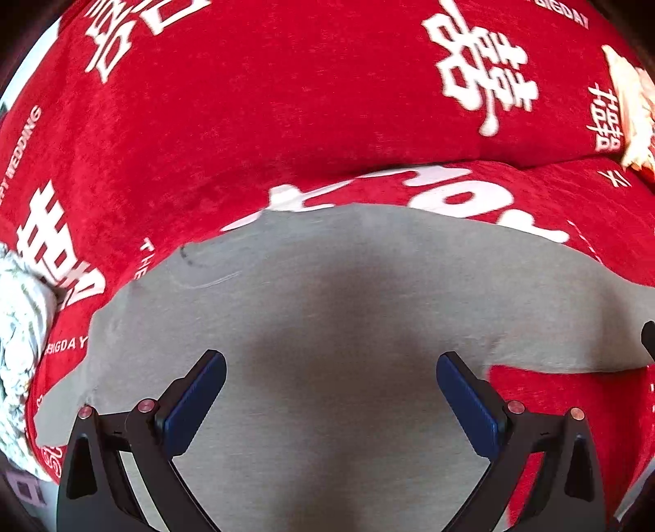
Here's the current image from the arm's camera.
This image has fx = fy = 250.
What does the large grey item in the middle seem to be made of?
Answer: Soft knit fabric
what is distance of pixel 144,329 to the camera
Use a full sentence.
Answer: The range from the camera to pixel 144,329 is 9.0in.
which of pixel 169,170 and the red sofa cover located at 287,102 does the camera see from farther away
Use a full sentence.
Answer: Of pixel 169,170 and the red sofa cover located at 287,102, the one with the larger depth is pixel 169,170.
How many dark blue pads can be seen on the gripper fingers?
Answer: There are two dark blue pads, one on each finger.
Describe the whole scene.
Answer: A grey garment with a long sleeve is spread over a red cloth printed with white characters and lettering. Two black gripper fingers with dark blue pads reach in from the bottom. A pale blue and white patterned cloth is bunched up at the left edge.
